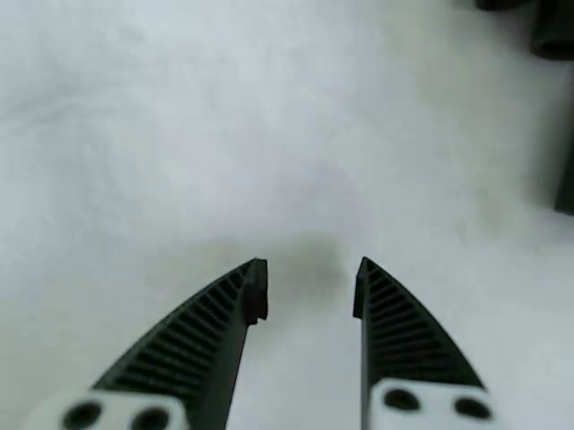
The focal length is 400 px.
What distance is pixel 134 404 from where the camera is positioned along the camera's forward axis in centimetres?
7.3

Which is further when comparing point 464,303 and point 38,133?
point 38,133

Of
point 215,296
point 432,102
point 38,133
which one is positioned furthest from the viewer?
point 38,133

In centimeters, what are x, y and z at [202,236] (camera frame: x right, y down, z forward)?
(-3.1, 0.8, 14.8)

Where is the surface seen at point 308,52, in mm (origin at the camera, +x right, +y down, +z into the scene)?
(7, -55, 139)

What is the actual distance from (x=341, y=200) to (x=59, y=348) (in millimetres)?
123

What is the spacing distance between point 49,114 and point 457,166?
150mm

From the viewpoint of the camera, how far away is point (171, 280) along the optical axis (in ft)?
0.492

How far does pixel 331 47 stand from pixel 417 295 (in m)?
0.088

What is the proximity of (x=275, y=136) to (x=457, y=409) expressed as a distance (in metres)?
0.100

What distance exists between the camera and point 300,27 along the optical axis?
0.139 m

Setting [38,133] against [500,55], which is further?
[38,133]

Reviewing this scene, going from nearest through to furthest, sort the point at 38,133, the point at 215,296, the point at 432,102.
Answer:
the point at 215,296
the point at 432,102
the point at 38,133

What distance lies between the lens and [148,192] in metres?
0.150

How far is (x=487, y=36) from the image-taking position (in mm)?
130

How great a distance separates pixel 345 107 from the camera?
138mm

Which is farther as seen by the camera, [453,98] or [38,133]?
[38,133]

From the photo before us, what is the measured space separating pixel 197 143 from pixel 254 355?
0.079 metres

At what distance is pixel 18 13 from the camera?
15.6 cm

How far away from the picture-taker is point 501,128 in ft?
0.426

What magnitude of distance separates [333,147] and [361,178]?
15mm

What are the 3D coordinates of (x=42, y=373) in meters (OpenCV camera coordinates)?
(-0.097, 0.063, 0.160)

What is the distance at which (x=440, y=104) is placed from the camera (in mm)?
133
